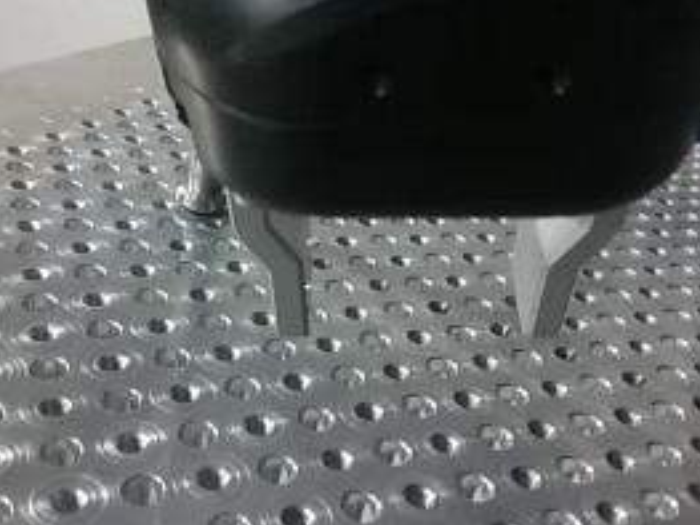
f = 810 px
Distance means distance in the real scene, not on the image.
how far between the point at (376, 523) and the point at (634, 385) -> 104 mm
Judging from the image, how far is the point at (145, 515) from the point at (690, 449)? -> 138 mm
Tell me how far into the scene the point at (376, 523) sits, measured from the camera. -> 166 mm
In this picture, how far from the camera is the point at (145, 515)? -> 157 mm
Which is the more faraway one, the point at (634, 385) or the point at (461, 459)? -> the point at (634, 385)
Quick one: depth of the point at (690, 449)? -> 208 mm
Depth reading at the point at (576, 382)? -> 226 mm
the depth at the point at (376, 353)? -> 220 mm
